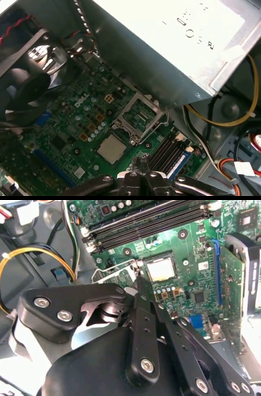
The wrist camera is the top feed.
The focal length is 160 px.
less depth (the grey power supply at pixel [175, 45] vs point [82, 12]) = The grey power supply at pixel [175, 45].
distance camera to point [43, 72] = 15 centimetres.
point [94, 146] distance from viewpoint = 24 centimetres.
